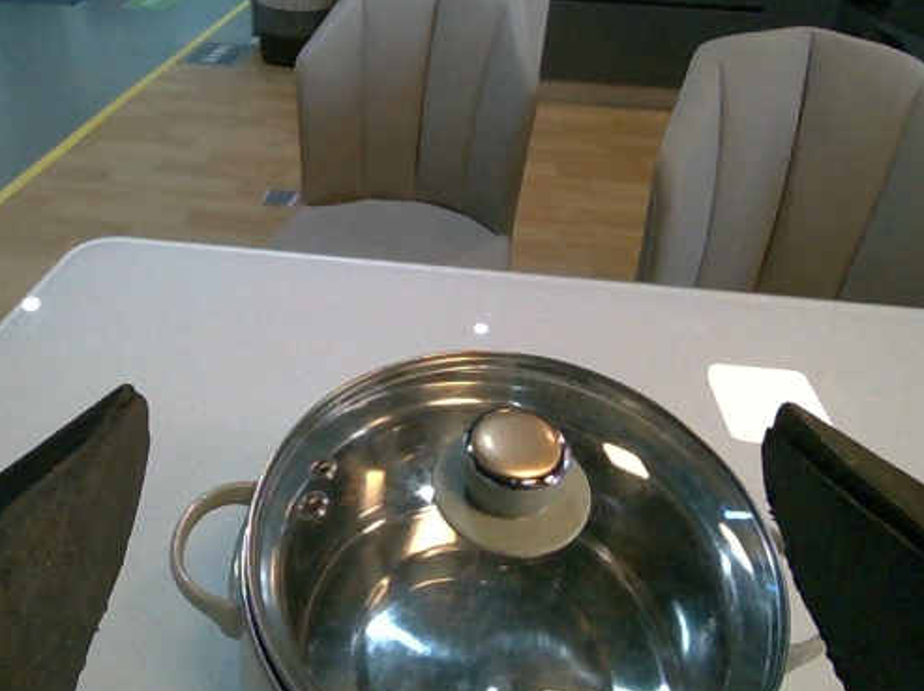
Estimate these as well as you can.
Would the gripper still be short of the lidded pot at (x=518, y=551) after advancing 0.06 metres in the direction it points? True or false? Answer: True
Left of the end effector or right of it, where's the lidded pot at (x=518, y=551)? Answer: right
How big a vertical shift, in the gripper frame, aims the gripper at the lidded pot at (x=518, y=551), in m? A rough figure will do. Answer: down: 0.20
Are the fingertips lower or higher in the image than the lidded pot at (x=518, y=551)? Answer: Higher
